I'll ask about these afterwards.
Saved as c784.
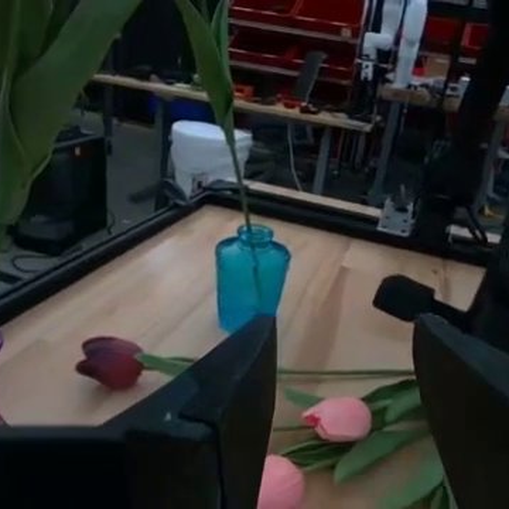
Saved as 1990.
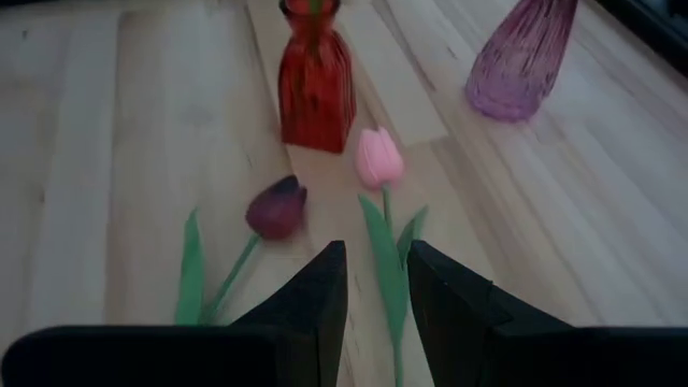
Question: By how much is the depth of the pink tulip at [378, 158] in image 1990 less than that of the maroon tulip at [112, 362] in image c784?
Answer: 0.089 m

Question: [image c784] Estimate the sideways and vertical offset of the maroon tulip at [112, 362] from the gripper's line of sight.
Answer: 0.159 m left, 0.135 m down

